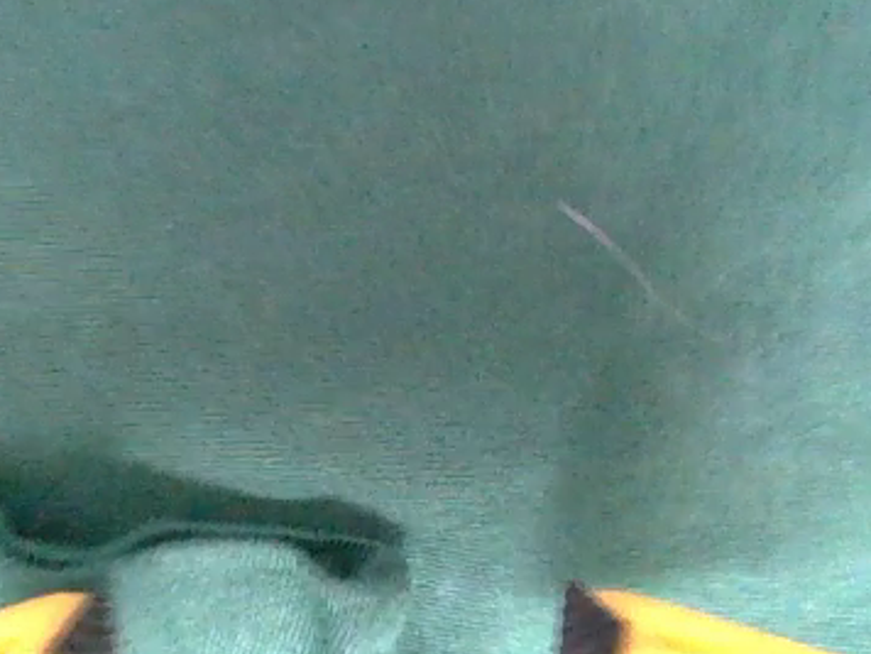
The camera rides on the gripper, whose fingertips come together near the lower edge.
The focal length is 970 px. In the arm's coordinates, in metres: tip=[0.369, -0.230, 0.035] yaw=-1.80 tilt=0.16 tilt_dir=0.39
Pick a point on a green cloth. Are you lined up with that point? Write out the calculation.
Green cloth: pixel (77, 101)
Where the gripper would land: (343, 578)
Gap right in the image ≈ -0.024 m
Gap up in the image ≈ 0.051 m
Image right, in the arm's axes = (cos(yaw), sin(yaw)) = (cos(-1.80), sin(-1.80)) = (-0.227, -0.974)
Image up, in the arm's axes = (-sin(yaw), cos(yaw)) = (0.974, -0.227)
Move = gap right * image right + gap up * image up = -0.024 * (-0.227, -0.974) + 0.051 * (0.974, -0.227) = (0.055, 0.012) m
New position = tip + move = (0.369, -0.230) + (0.055, 0.012) = (0.424, -0.218) m
Length of the move = sqrt(0.055^2 + 0.012^2) = 0.056 m
Lined up (within 0.02 m)? 0.056 >= 0.02, so no
